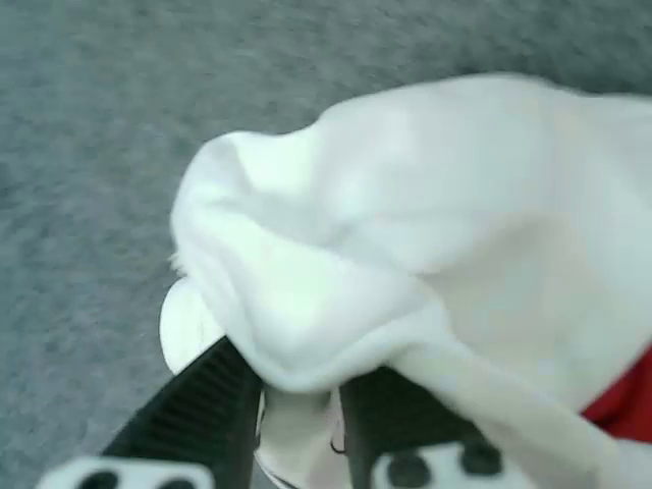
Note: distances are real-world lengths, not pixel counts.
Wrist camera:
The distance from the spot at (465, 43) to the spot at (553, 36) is 0.042 metres.
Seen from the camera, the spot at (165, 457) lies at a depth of 0.079 metres.
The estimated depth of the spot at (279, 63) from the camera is 0.230 metres.
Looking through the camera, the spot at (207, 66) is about 0.231 metres away.
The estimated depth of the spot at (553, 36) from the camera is 0.222 metres.
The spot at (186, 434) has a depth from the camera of 0.086 metres.
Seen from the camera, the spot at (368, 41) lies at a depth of 0.227 metres.
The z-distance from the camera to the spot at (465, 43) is 0.226 metres.
